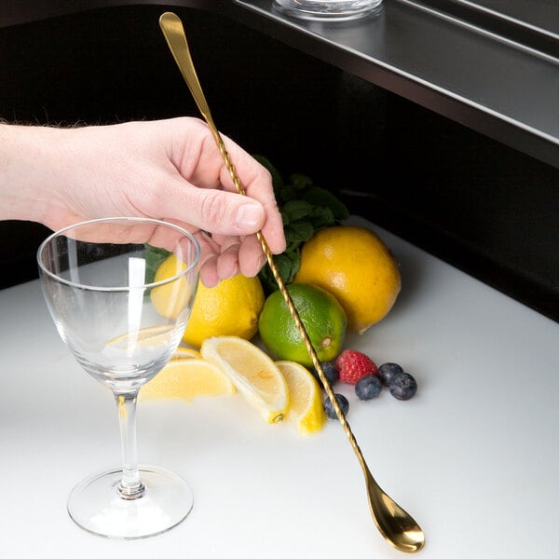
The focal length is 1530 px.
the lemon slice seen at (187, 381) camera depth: 90 centimetres
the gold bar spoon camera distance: 80 centimetres
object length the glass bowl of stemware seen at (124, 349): 17 centimetres
